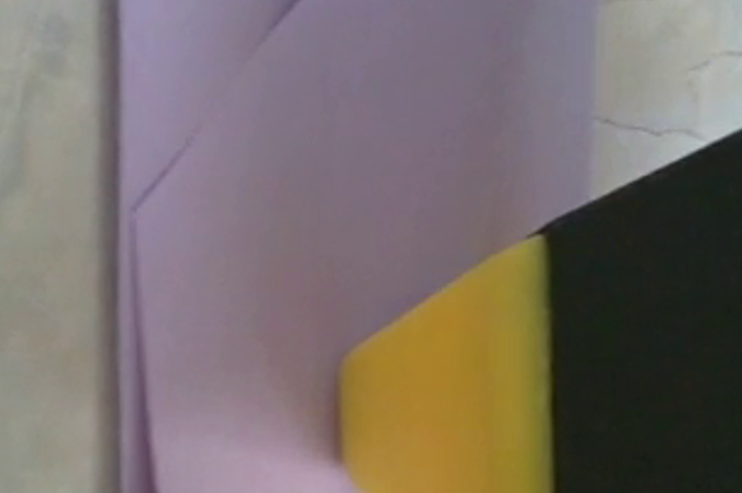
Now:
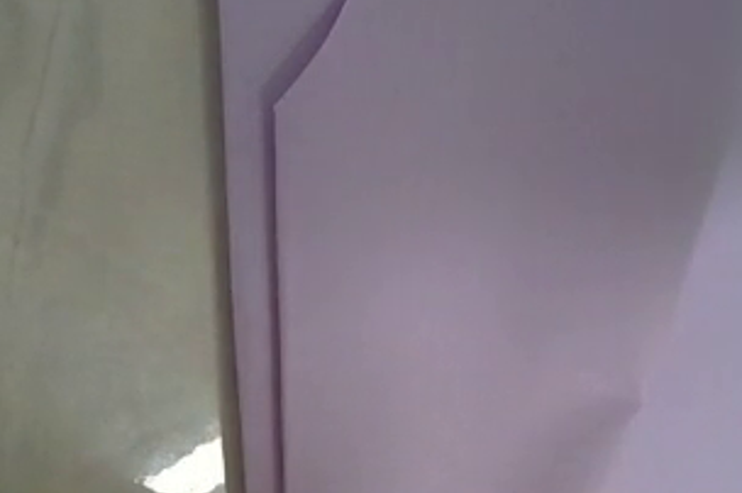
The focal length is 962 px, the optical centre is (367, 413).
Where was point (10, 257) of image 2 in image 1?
out of view
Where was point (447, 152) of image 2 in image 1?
[271, 246]
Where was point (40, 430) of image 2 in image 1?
out of view
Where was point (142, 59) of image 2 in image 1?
[57, 157]
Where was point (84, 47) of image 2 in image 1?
[17, 144]
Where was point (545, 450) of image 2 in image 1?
[345, 486]
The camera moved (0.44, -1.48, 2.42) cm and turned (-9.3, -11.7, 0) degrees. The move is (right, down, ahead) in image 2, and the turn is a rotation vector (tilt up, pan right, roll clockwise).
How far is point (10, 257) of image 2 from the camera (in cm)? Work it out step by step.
In image 1: out of view, so can't triangulate
Depth by eye ≈ 6.2 cm
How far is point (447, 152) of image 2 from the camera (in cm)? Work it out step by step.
In image 1: (271, 246)
Lens distortion: small
Corrected for the turn = (271, 246) rotated by (9.3, 11.7, 0) degrees = (469, 78)
Disparity in y = 78 − 152 = -74 px
Pixels from centre = 78 − 413 = -335 px
Depth = (focal length × move down − pixels from centre × move ahead) ÷ disparity = (962 × (-1.48) − (-335) × 2.42) ÷ (-74) = (-1423.76 − (-810.7)) ÷ (-74) = -613.06 ÷ (-74) = 8.3 cm
